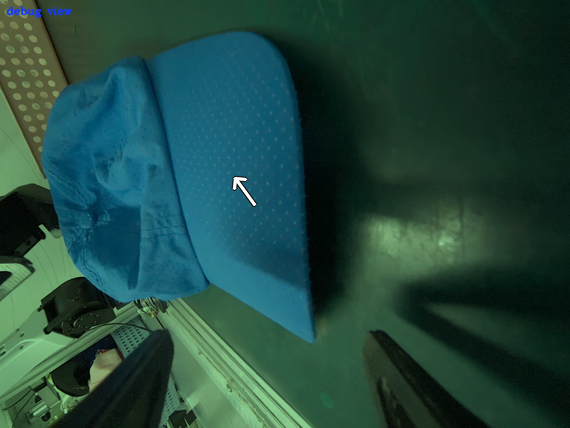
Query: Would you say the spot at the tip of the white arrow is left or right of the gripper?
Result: left
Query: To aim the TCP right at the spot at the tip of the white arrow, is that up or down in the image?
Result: up
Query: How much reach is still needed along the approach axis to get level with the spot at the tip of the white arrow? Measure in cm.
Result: 4.9 cm
